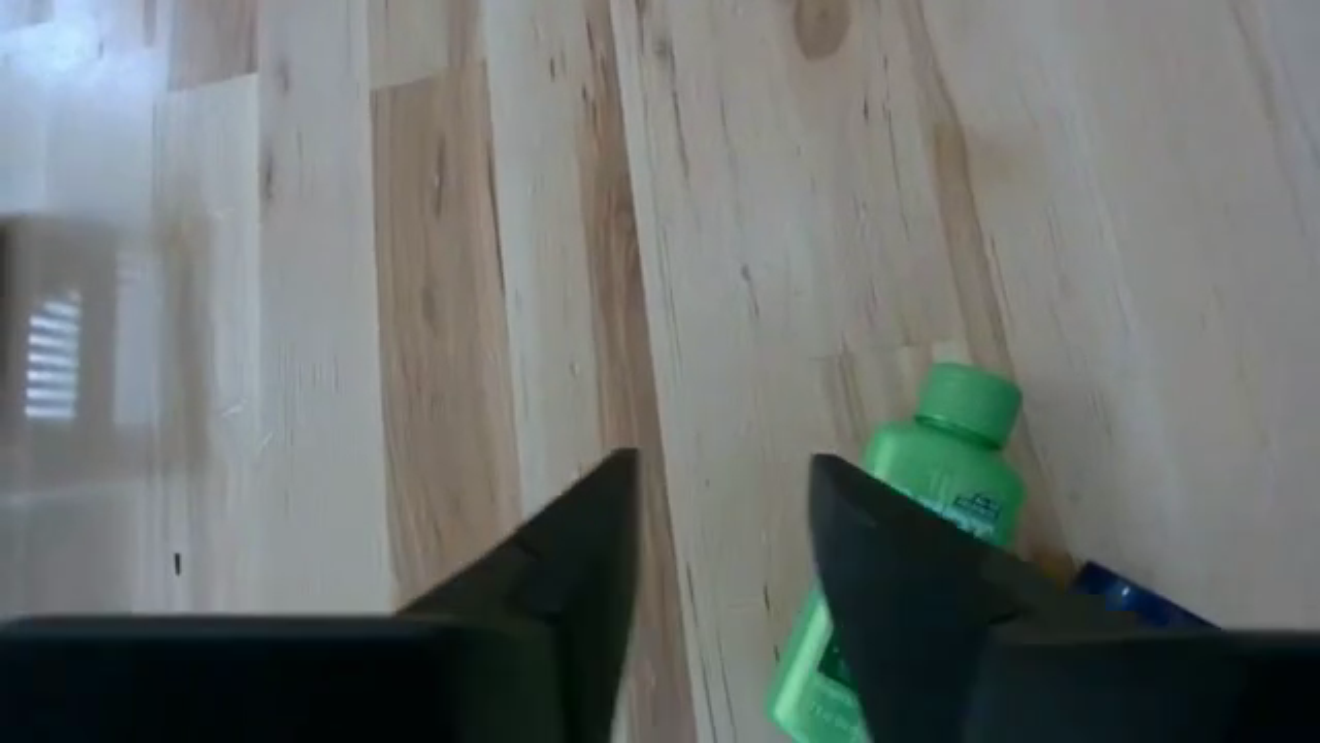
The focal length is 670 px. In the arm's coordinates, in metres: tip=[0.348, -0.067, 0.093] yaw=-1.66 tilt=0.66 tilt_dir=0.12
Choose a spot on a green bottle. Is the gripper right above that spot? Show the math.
Green bottle: pixel (933, 453)
Where the gripper would land: (750, 528)
Gap right in the image ~ 0.045 m
Gap up in the image ~ 0.014 m
Image right, in the arm's axes = (cos(yaw), sin(yaw)) = (cos(-1.66), sin(-1.66)) = (-0.089, -0.996)
Image up, in the arm's axes = (-sin(yaw), cos(yaw)) = (0.996, -0.089)
Move = gap right * image right + gap up * image up = 0.045 * (-0.089, -0.996) + 0.014 * (0.996, -0.089) = (0.010, -0.046) m
Target = tip + move = (0.348, -0.067) + (0.010, -0.046) = (0.358, -0.113) m
Distance to move = sqrt(0.010**2 + (-0.046)**2) = 0.047 m
Lined up (within 0.02 m)? 0.047 >= 0.02, so no
